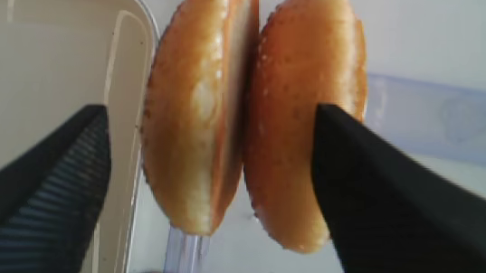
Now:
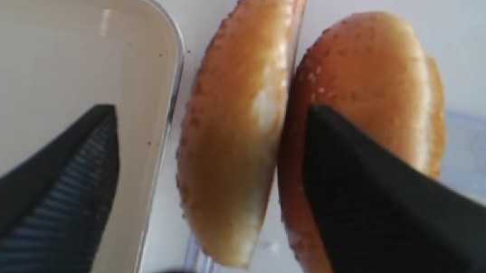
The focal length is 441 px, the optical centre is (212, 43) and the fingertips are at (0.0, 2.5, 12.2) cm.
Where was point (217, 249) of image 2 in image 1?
[181, 223]
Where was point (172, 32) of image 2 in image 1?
[148, 21]
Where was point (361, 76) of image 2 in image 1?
[295, 41]
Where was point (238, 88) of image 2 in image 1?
[179, 81]
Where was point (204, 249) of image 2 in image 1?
[172, 223]
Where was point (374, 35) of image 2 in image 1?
[308, 4]
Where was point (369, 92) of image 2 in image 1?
[300, 54]
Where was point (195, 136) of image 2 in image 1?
[148, 126]
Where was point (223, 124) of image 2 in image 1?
[168, 114]
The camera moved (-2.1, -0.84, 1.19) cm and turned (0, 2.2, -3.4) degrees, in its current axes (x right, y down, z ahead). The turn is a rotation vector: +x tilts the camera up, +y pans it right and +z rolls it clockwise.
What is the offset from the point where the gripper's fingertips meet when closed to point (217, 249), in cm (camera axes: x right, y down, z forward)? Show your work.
In image 1: (181, 223)
Lens distortion: small
Corrected for the turn = (181, 223) rotated by (0, -2.2, 3.4) degrees = (153, 221)
Shift in x = 153 - 217 = -64 px
Pixels from centre = 153 - 212 = -59 px
Depth = (focal length * move right - pixels from centre * move ahead) / shift = (441 * (-2.1) - (-59) * 1.19) / (-64) = (-926.1 - (-70.21)) / (-64) = -855.89 / (-64) = 13.4 cm
Right of the camera = (x - centre x) * depth / focal length = (217 - 212) * 13.4 / 441 = 0.2 cm
Down from the camera = (y - centre y) * depth / focal length = (249 - 43) * 13.4 / 441 = 6.3 cm
Offset = (right, down, depth) - fingertips = (0.2, 6.3, 13.4) - (0.0, 2.5, 12.2) = (0.2, 3.8, 1.2) cm
Is that point where the fingertips would close? no
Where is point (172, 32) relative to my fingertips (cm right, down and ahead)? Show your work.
In image 1: (148, 21)
Lens distortion: small
Corrected for the turn = (148, 21) rotated by (0, -2.2, 3.4) degrees = (132, 17)
Shift in x = 132 - 172 = -40 px
Pixels from centre = 132 - 212 = -80 px
Depth = (focal length * move right - pixels from centre * move ahead) / shift = (441 * (-2.1) - (-80) * 1.19) / (-40) = (-926.1 - (-95.2)) / (-40) = -830.9 / (-40) = 20.8 cm
Right of the camera = (x - centre x) * depth / focal length = (172 - 212) * 20.8 / 441 = -1.9 cm
Down from the camera = (y - centre y) * depth / focal length = (32 - 43) * 20.8 / 441 = -0.5 cm
Offset = (right, down, depth) - fingertips = (-1.9, -0.5, 20.8) - (0.0, 2.5, 12.2) = (-1.9, -3.0, 8.6) cm
Is that point where the fingertips would close? no
